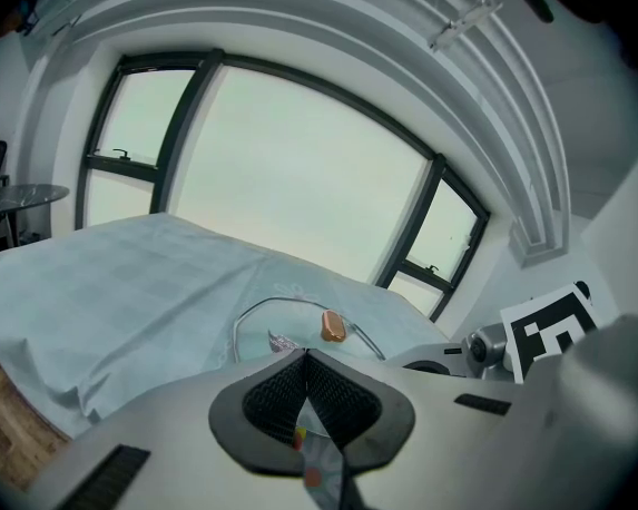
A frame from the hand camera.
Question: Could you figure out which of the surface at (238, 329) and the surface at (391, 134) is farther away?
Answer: surface at (391, 134)

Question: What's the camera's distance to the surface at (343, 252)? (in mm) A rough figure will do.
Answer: 1205

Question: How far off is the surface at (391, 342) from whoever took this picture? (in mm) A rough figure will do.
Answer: 416

